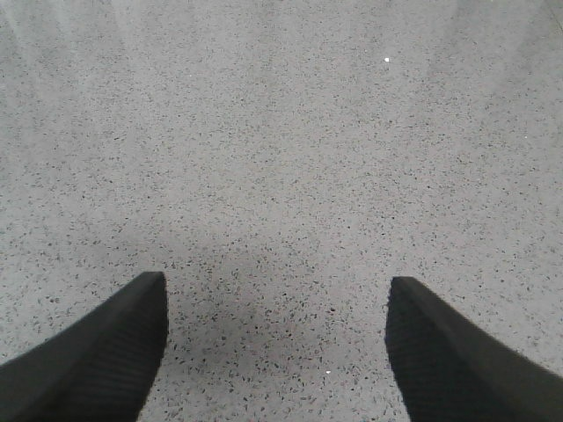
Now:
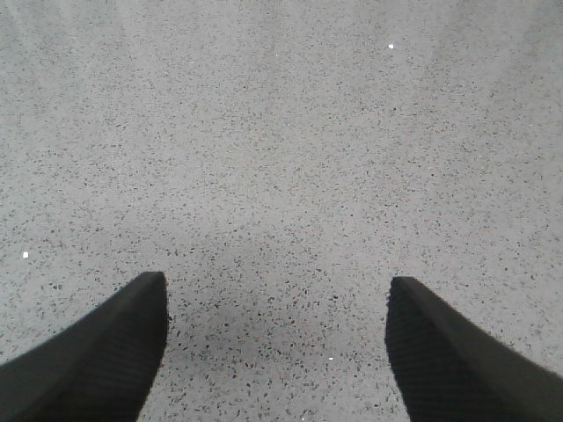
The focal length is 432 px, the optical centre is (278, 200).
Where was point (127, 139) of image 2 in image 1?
[126, 152]
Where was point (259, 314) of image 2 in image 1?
[256, 327]
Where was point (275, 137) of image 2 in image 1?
[273, 150]
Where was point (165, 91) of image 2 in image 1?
[164, 104]
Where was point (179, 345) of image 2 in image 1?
[176, 358]
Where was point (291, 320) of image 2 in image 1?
[288, 333]
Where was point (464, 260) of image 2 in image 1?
[460, 272]
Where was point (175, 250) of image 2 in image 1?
[172, 262]
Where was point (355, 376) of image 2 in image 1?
[353, 390]
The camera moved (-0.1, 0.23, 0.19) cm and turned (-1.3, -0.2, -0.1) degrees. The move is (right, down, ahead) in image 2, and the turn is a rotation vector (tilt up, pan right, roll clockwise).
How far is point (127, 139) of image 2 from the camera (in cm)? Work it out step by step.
Match in image 1: (126, 152)
Lens distortion: small
With the camera's turn undone = (126, 152) rotated by (1.3, 0.2, 0.1) degrees = (127, 142)
Shift in y = 142 − 139 = 3 px, too small to triangulate
Estimated depth ≈ 39.7 cm
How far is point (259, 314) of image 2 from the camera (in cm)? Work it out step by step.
Match in image 1: (256, 327)
Lens distortion: small
With the camera's turn undone = (256, 327) rotated by (1.3, 0.2, 0.1) degrees = (257, 316)
Shift in x = 257 − 259 = -2 px, too small to triangulate
Estimated depth ≈ 30.6 cm
